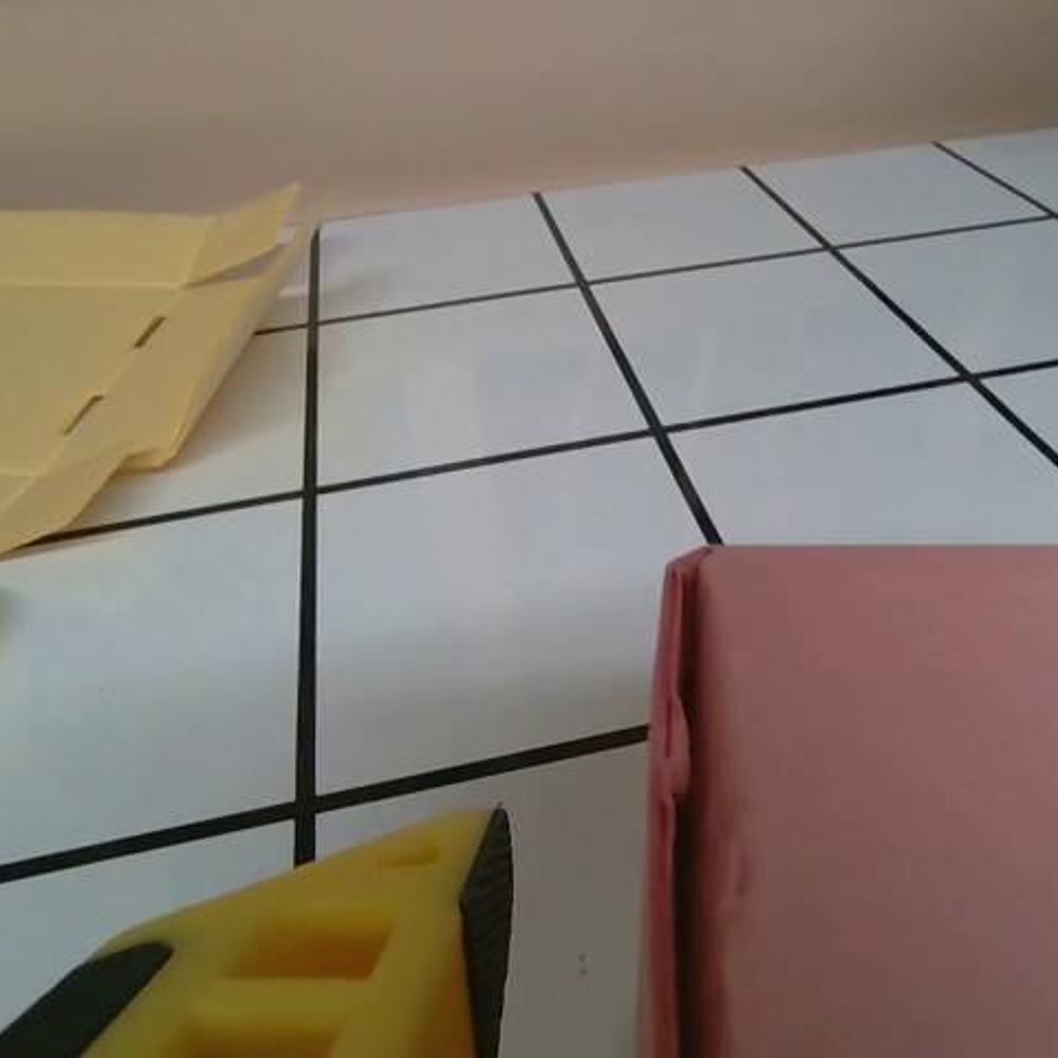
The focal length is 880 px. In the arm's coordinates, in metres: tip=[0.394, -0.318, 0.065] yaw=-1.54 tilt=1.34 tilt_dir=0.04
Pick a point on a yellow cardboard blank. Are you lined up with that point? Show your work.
Yellow cardboard blank: pixel (60, 342)
Spot straight below the gripper: (609, 1057)
Error right in the image ≈ -0.187 m
Error up in the image ≈ 0.220 m
Image right, in the arm's axes = (cos(yaw), sin(yaw)) = (cos(-1.54), sin(-1.54)) = (0.031, -1.000)
Image up, in the arm's axes = (-sin(yaw), cos(yaw)) = (1.000, 0.031)
Move = error right × image right + error up × image up = -0.187 × (0.031, -1.000) + 0.220 × (1.000, 0.031) = (0.214, 0.194) m
Target = tip + move = (0.394, -0.318) + (0.214, 0.194) = (0.608, -0.124) m
Length of the move = √(0.214² + 0.194²) = 0.289 m
Lined up (within 0.02 m)? 0.289 ≥ 0.02, so no
